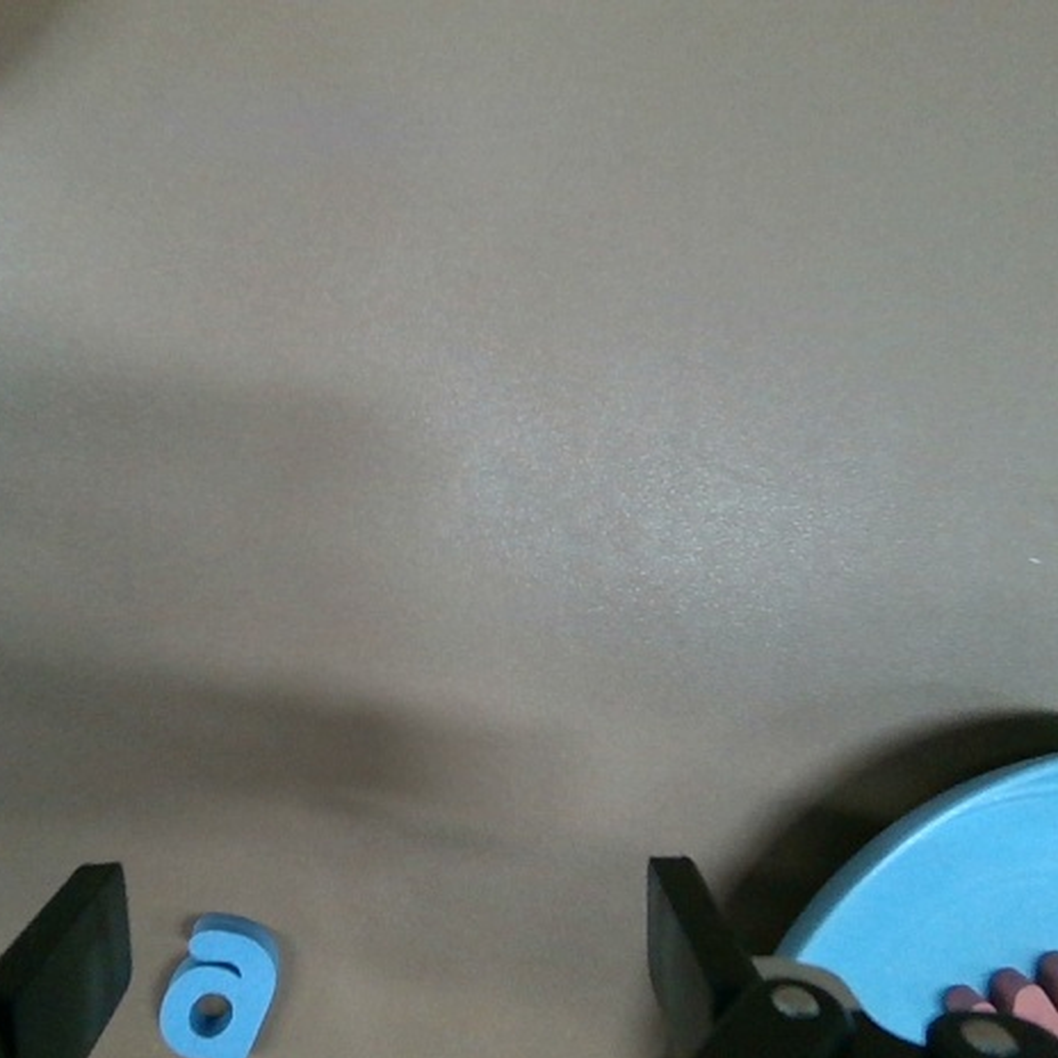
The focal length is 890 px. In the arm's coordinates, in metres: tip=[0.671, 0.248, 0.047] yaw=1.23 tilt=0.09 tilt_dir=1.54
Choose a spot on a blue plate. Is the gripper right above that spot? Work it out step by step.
Blue plate: pixel (1043, 856)
Where the gripper would land: (382, 780)
Offset right in the image ~ 0.171 m
Offset up in the image ~ -0.026 m
Image right, in the arm's axes = (cos(yaw), sin(yaw)) = (cos(1.23), sin(1.23)) = (0.334, 0.942)
Image up, in the arm's axes = (-sin(yaw), cos(yaw)) = (-0.942, 0.334)
Move = offset right * image right + offset up * image up = 0.171 * (0.334, 0.942) + (-0.026) * (-0.942, 0.334) = (0.082, 0.152) m
Target = tip + move = (0.671, 0.248) + (0.082, 0.152) = (0.753, 0.400) m
Distance to move = sqrt(0.082**2 + 0.152**2) = 0.173 m
Lined up (within 0.02 m)? 0.173 >= 0.02, so no
